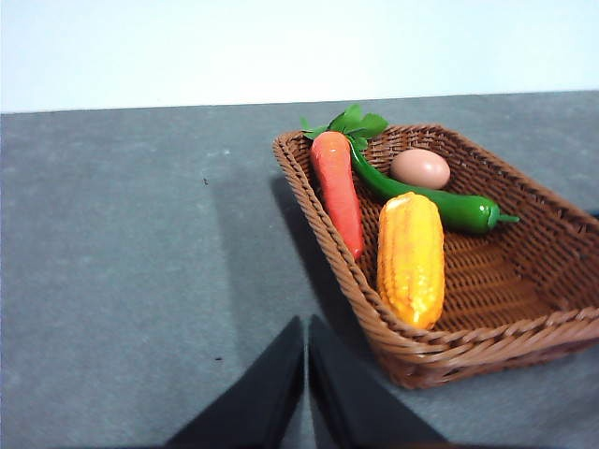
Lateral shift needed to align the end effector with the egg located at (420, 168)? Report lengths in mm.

About 109 mm right.

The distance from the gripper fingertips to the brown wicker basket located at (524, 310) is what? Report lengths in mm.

Around 229 mm, I'd say.

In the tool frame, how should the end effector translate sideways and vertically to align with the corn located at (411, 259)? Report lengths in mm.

It's 63 mm right and 40 mm down in the gripper's frame.

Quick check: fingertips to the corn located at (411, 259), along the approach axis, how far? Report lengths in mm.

Close to 132 mm.

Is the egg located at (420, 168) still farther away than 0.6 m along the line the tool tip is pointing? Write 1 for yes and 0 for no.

0

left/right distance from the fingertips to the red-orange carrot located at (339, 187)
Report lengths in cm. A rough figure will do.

3 cm right.

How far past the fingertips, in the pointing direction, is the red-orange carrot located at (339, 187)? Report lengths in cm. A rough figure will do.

The red-orange carrot located at (339, 187): 24 cm.

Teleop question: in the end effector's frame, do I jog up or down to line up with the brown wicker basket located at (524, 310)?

Go down.

